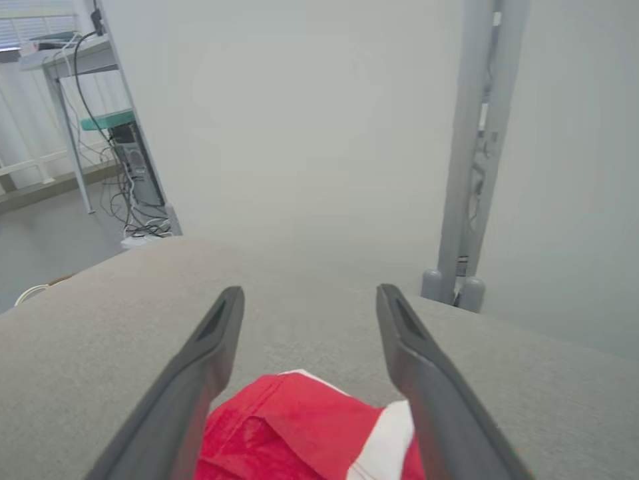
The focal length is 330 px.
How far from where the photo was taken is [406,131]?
0.56m

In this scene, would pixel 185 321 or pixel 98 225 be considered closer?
pixel 185 321

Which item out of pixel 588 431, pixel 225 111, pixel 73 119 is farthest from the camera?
pixel 73 119

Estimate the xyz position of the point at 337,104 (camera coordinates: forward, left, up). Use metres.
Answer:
(0.603, -0.032, 0.249)

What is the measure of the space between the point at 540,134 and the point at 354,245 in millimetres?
393

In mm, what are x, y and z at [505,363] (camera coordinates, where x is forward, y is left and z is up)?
(313, -174, -115)

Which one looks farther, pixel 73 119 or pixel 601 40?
pixel 73 119

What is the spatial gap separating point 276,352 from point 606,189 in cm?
47.3

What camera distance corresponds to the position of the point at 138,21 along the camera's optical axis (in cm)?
79.8

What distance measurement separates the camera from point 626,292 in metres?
0.48

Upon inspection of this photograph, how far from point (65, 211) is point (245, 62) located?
5.164ft

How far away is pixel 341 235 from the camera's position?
0.74 m

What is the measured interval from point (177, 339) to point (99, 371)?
7.8cm

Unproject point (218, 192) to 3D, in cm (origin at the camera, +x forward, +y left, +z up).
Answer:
(93.9, 29.2, 13.8)

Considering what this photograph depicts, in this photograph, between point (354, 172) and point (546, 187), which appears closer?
point (546, 187)

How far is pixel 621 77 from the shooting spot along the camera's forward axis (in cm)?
38.3

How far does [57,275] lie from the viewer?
1213 millimetres

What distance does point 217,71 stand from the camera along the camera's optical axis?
727 millimetres

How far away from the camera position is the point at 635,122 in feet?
1.29

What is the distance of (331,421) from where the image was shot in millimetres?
206

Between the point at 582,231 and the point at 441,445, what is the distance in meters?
0.55

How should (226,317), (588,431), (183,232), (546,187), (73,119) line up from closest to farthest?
(226,317)
(588,431)
(546,187)
(183,232)
(73,119)

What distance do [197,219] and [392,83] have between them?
0.78m
